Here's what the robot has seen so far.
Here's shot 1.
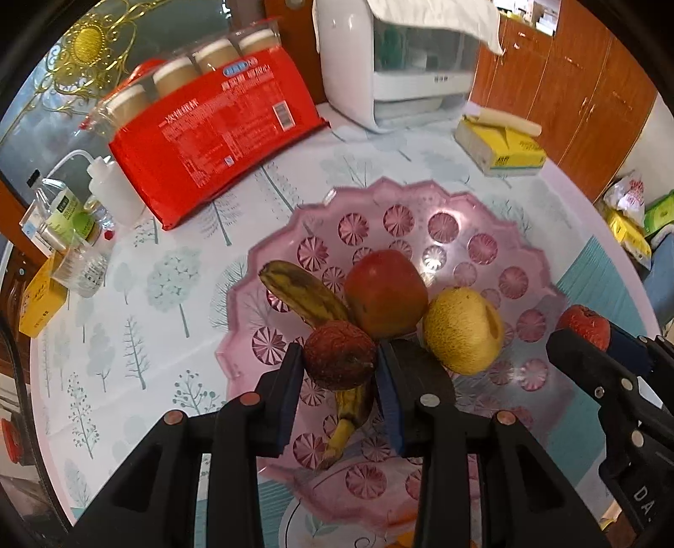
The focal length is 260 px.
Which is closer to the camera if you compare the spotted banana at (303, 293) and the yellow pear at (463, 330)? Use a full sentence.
Measured from the camera, the closer of the spotted banana at (303, 293) and the yellow pear at (463, 330) is the yellow pear.

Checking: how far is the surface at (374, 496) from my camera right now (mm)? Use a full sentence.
The surface at (374, 496) lies at roughly 124 millimetres from the camera.

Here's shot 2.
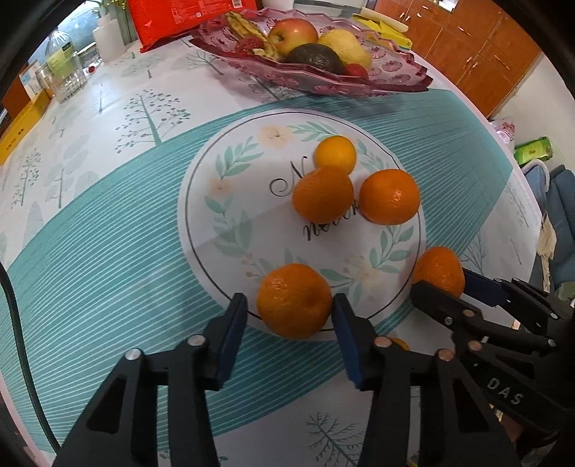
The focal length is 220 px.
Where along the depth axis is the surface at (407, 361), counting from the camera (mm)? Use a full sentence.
The surface at (407, 361) has a depth from the camera of 62 millimetres.

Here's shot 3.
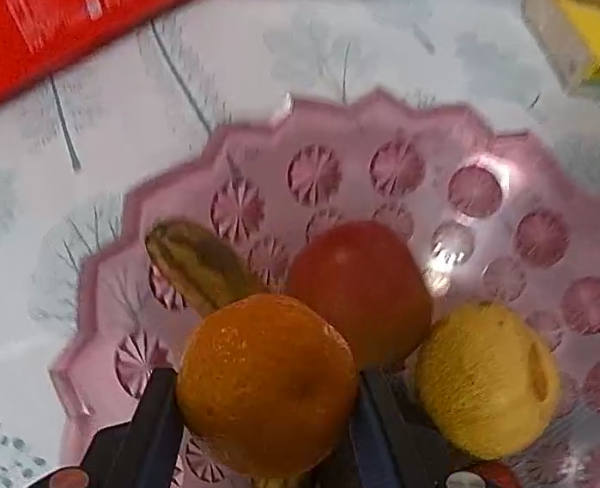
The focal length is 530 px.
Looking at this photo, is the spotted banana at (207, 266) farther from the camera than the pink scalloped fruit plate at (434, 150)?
nope

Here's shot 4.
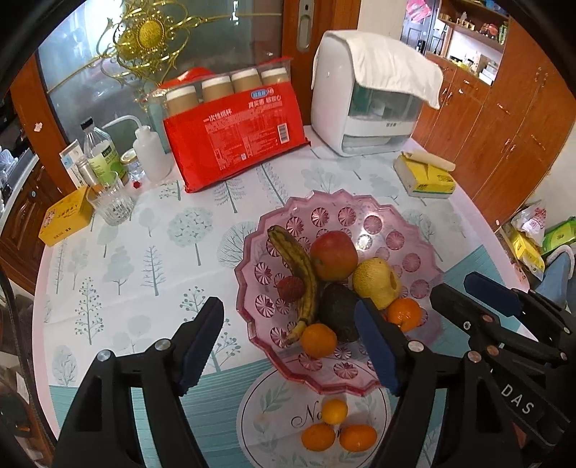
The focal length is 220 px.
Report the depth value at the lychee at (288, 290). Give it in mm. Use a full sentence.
The estimated depth of the lychee at (288, 290) from the camera is 262 millimetres.

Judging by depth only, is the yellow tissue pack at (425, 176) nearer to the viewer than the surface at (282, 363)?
nope

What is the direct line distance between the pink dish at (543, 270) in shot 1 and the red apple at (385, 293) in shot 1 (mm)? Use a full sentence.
The distance separating the pink dish at (543, 270) in shot 1 and the red apple at (385, 293) in shot 1 is roughly 148 millimetres.

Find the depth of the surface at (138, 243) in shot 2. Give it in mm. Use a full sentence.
The camera sees the surface at (138, 243) in shot 2 at a depth of 134 millimetres.

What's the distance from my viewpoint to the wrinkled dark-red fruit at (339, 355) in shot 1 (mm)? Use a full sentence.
Measured from the camera, the wrinkled dark-red fruit at (339, 355) in shot 1 is 106 millimetres away.

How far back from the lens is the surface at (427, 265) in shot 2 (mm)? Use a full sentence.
Along the camera's viewing axis, the surface at (427, 265) in shot 2 is 127 millimetres out.

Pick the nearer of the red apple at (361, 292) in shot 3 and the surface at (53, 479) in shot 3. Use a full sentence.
Between the red apple at (361, 292) in shot 3 and the surface at (53, 479) in shot 3, the lens is nearest to the surface at (53, 479) in shot 3.

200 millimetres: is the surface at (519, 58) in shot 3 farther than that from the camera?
yep

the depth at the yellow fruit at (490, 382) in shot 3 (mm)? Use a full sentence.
The yellow fruit at (490, 382) in shot 3 appears at a camera distance of 192 millimetres.

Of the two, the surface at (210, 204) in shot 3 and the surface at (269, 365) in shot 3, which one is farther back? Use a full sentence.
Looking at the surface at (210, 204) in shot 3 and the surface at (269, 365) in shot 3, the one further back is the surface at (210, 204) in shot 3.

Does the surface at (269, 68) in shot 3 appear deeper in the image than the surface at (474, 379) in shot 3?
yep

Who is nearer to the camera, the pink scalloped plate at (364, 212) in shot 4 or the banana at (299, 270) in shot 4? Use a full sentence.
Of the two, the pink scalloped plate at (364, 212) in shot 4 and the banana at (299, 270) in shot 4, the one nearest the camera is the banana.

